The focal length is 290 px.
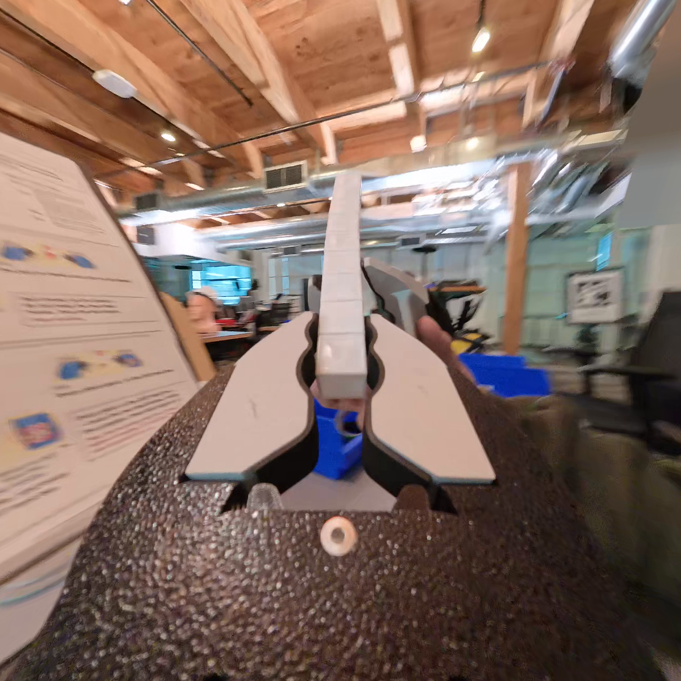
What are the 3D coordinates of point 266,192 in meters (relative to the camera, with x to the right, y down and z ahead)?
(-1.021, -2.044, 3.945)

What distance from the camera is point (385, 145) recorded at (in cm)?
400.3

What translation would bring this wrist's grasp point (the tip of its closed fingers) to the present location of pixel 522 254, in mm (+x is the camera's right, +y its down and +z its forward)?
(2260, -1057, 3402)

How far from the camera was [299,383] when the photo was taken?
8.6 cm

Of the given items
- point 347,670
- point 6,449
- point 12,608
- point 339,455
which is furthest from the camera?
point 339,455

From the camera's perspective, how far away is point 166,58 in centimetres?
288.8

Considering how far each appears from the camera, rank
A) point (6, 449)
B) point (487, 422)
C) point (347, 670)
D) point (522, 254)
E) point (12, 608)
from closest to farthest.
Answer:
1. point (347, 670)
2. point (487, 422)
3. point (6, 449)
4. point (12, 608)
5. point (522, 254)

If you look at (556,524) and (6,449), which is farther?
(6,449)

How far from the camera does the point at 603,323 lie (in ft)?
5.094

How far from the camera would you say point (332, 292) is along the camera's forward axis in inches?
5.48

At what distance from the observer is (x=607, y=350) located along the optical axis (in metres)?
3.989

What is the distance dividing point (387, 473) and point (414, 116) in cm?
407.0

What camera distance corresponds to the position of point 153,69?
2940 millimetres

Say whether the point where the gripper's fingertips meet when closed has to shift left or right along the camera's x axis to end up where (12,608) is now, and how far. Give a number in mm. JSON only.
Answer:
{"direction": "left", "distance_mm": 287}

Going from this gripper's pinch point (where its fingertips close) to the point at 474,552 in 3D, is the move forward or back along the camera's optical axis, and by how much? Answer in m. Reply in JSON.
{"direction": "back", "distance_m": 0.096}

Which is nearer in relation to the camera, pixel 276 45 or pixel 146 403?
pixel 146 403

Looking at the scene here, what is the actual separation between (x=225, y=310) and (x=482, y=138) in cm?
412.7

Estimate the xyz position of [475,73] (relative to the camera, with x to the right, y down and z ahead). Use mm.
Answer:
(1420, -2797, 2998)

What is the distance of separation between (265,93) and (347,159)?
1667mm

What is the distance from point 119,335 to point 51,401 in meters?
0.096

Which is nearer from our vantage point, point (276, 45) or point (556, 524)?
point (556, 524)

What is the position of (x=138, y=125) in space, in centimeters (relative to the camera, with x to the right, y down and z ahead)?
(-273.6, -292.3, 387.6)

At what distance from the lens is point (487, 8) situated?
2.366 meters

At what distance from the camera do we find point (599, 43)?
2604mm

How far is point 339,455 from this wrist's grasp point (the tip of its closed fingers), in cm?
33.3

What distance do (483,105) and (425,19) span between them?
1.393m

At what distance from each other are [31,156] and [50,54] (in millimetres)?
4385
